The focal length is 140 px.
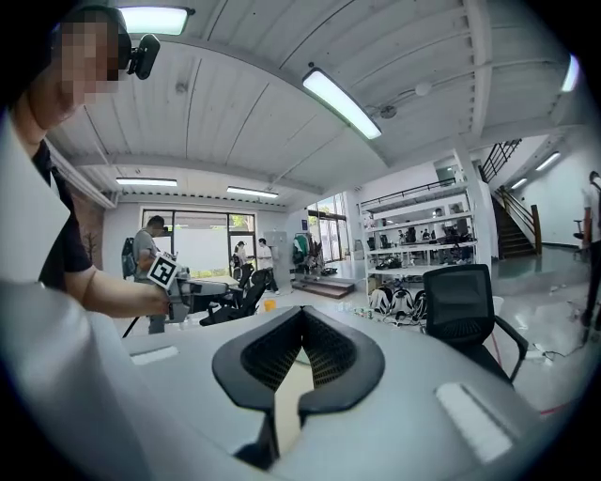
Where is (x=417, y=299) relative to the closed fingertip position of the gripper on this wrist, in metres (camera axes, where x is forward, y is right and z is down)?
(1.582, 1.732, 0.875)

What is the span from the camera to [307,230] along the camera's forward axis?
577.4cm

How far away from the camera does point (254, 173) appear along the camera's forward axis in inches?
109.02

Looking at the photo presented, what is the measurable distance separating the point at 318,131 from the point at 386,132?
113.3 cm

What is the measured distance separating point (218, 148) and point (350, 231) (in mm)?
6247

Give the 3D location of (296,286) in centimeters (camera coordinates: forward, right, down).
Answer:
(423.5, -18.7, 149.9)

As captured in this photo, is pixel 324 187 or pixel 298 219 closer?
pixel 324 187

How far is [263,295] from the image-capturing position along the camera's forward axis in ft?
12.021

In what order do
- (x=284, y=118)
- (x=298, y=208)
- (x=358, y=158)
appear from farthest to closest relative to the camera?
(x=298, y=208) → (x=358, y=158) → (x=284, y=118)

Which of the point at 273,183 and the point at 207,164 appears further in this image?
the point at 273,183

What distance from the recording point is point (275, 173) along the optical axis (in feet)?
9.812

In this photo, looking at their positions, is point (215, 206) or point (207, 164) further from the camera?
point (215, 206)

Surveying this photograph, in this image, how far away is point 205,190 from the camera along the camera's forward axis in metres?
3.279

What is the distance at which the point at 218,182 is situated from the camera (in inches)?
120.00

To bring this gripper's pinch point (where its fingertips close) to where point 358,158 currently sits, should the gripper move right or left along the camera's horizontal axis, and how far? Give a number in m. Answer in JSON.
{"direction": "right", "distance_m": 1.140}

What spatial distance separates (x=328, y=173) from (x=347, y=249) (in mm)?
4576

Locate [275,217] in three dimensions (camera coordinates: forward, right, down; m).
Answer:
(5.197, -0.994, -0.743)

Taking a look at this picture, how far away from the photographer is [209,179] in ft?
9.318

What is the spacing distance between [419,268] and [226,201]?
5221 millimetres

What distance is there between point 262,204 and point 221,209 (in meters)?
1.407

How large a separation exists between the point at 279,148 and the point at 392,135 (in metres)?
1.964

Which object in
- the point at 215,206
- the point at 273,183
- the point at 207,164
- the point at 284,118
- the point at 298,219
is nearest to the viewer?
the point at 284,118

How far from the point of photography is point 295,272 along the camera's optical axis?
5.319 m

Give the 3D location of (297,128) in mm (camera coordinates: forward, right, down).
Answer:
(1753, -74, -1574)

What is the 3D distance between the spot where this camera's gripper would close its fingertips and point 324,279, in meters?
4.252

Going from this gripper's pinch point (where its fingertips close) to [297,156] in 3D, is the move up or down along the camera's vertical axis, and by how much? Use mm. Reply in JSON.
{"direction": "up", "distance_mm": 1570}

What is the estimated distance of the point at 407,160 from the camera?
2.314m
